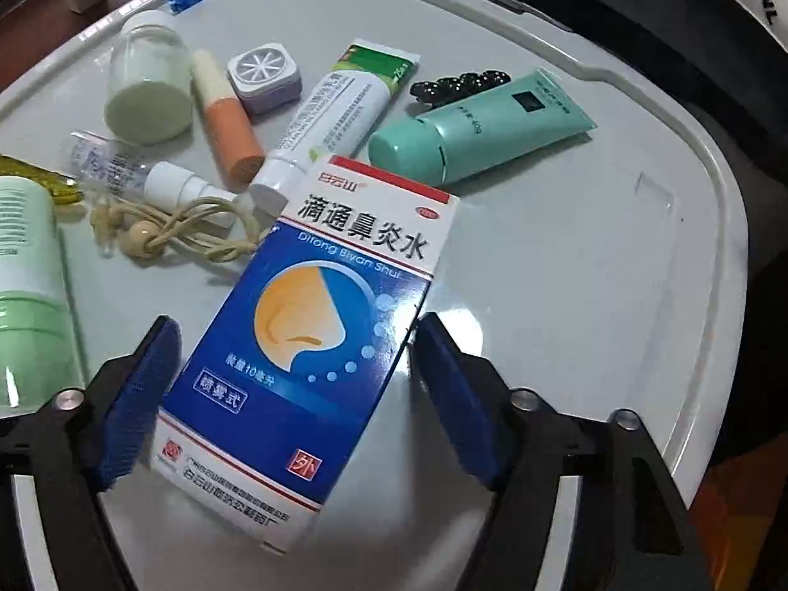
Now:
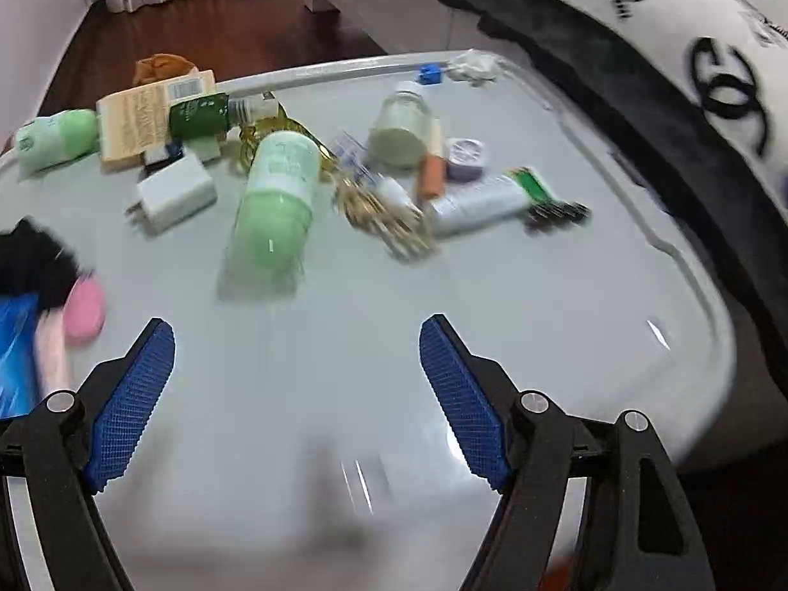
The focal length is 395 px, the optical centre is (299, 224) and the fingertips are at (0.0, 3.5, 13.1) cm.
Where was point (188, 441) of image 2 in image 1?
out of view
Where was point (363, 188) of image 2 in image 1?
[129, 199]
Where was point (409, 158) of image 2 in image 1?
[177, 119]
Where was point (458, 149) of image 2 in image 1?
[245, 69]
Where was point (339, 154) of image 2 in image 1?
[77, 167]
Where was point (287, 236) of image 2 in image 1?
[32, 354]
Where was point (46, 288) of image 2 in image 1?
out of view
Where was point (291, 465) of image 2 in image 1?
out of view
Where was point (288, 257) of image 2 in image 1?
[49, 384]
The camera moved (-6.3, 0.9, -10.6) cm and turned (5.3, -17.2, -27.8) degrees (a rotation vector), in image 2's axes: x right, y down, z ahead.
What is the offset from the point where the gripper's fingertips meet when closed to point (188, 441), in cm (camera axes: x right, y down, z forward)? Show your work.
In image 1: out of view, so can't triangulate
Depth by eye ~ 18.3 cm
Right of the camera ~ -5.9 cm
Down from the camera ~ 11.7 cm
Offset = (right, down, depth) - fingertips = (-5.9, 11.7, 18.3) - (0.0, 3.5, 13.1) = (-5.9, 8.2, 5.2) cm
Between the fingers? no
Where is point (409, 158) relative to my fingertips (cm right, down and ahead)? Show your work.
In image 1: (177, 119)
Lens distortion: too large to triangulate
Depth by eye ~ 28.8 cm
Right of the camera ~ 8.3 cm
Down from the camera ~ -5.0 cm
Offset = (right, down, depth) - fingertips = (8.3, -5.0, 28.8) - (0.0, 3.5, 13.1) = (8.3, -8.5, 15.7) cm
Between the fingers? no
